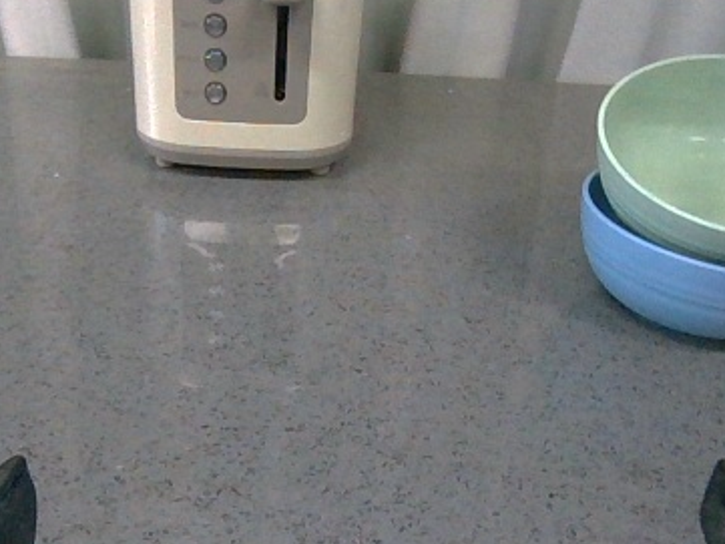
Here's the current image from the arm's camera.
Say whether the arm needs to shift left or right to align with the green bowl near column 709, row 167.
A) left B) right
B) right
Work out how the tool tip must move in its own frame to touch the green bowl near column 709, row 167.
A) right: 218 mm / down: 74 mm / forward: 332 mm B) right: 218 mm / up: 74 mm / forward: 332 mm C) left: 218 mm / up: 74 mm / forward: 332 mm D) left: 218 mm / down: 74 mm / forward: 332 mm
A) right: 218 mm / down: 74 mm / forward: 332 mm
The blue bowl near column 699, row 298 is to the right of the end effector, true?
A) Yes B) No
A) Yes
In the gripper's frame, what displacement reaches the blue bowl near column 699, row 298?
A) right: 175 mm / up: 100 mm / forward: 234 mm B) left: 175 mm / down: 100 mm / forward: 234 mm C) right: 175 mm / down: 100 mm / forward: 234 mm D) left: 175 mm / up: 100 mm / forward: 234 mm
C) right: 175 mm / down: 100 mm / forward: 234 mm
